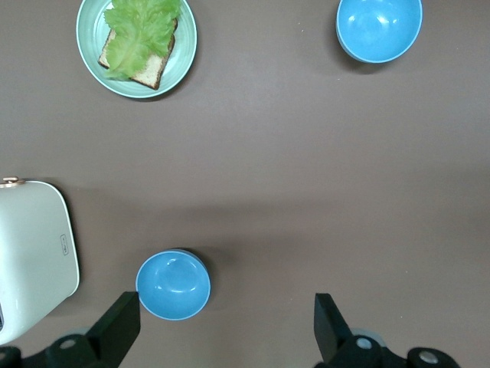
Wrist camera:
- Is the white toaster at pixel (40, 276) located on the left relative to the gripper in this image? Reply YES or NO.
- YES
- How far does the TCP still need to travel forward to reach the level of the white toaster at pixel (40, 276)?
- approximately 29 cm
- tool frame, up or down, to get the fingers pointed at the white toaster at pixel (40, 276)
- down
